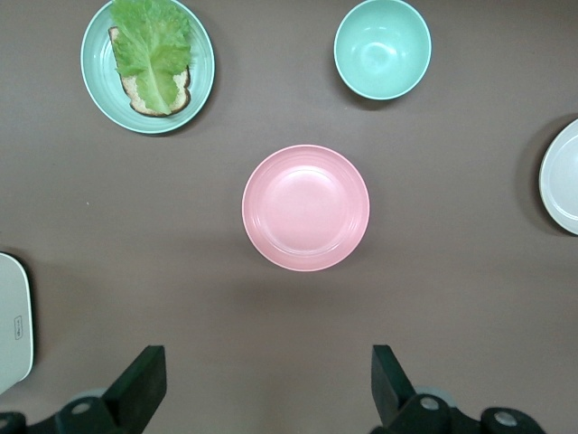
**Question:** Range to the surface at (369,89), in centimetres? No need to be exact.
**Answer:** 52 cm.

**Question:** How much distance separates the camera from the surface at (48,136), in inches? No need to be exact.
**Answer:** 22 in.

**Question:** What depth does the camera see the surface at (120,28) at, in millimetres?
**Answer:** 497 mm.

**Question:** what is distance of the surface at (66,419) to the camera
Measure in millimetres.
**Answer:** 99 mm.

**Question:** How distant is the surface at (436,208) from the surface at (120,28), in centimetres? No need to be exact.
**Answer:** 55 cm.

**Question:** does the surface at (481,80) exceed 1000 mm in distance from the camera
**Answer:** Nope.

